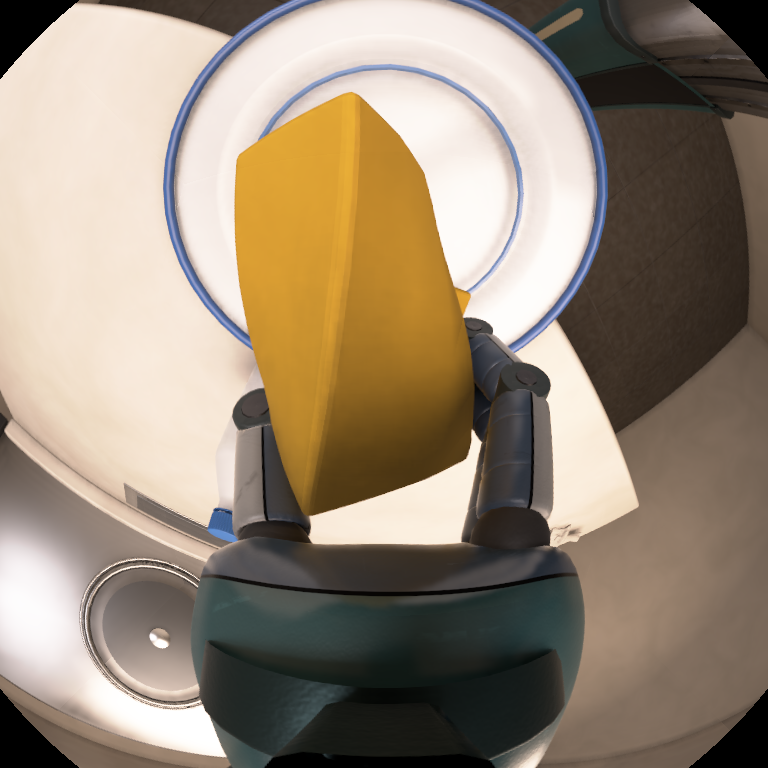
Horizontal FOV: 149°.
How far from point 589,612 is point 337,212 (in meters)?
2.550

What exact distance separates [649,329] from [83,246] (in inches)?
88.65

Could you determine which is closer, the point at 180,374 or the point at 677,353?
the point at 180,374

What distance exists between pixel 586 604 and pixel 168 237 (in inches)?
105.76

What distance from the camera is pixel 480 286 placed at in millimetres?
266

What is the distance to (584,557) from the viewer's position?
5.228 feet

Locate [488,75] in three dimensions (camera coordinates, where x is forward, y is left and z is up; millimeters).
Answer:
(135, -86, 254)

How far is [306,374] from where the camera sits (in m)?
0.045

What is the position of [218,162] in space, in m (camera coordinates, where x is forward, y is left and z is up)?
(0.184, 0.150, 0.200)

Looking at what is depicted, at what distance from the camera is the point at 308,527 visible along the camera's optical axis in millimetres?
62

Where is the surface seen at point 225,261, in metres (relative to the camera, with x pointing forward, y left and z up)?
(0.252, 0.161, 0.124)

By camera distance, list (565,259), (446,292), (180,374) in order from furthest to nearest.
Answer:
1. (180,374)
2. (565,259)
3. (446,292)

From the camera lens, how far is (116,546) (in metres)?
0.834

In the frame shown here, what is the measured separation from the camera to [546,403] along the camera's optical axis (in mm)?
67

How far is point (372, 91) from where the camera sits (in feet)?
0.519

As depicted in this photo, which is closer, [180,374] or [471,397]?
[471,397]

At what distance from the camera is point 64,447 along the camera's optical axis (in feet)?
2.018

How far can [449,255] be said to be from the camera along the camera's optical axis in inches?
10.34

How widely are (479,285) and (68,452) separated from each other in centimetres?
139.1

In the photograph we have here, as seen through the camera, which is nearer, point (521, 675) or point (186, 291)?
point (521, 675)

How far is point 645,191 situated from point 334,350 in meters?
1.642

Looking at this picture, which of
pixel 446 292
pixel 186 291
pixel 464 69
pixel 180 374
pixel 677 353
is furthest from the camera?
pixel 677 353

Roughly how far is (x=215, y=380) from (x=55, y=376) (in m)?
0.522
